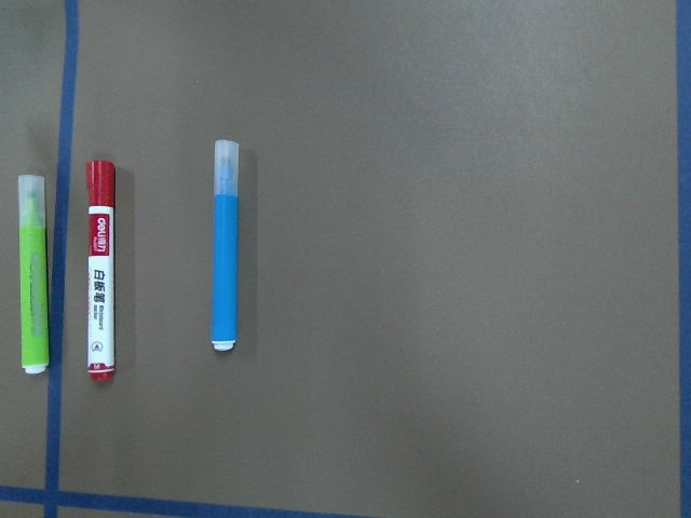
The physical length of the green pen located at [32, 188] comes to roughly 13.4 centimeters.
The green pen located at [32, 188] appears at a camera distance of 33.7 centimeters.
